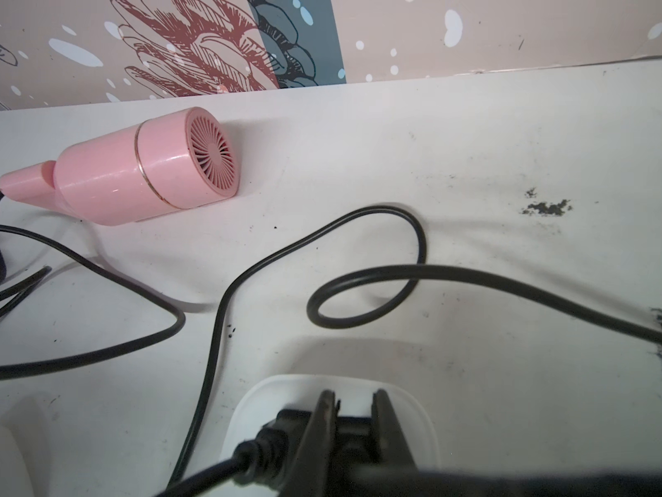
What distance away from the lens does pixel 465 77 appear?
0.807 ft

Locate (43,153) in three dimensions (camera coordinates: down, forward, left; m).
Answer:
(-0.112, 0.385, 0.364)

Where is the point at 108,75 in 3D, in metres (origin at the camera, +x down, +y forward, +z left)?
(-0.224, 0.413, 0.308)

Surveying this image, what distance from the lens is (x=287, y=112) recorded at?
0.956ft

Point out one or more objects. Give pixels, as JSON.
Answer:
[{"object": "black plug", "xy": [290, 423]}]

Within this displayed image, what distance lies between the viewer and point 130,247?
25.9cm

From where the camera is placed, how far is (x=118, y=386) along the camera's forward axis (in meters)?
0.20

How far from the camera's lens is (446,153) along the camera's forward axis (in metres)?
0.21

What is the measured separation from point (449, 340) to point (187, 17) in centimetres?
39.8

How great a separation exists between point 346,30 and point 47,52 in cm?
42.3

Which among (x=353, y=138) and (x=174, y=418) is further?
(x=353, y=138)

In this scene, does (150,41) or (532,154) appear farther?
(150,41)

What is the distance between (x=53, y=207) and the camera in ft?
0.83

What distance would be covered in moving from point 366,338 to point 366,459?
9.2cm

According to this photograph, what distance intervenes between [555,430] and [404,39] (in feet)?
1.02

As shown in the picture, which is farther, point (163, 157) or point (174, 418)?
point (163, 157)

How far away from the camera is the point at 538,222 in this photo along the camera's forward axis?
16.7cm

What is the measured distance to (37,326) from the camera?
244mm
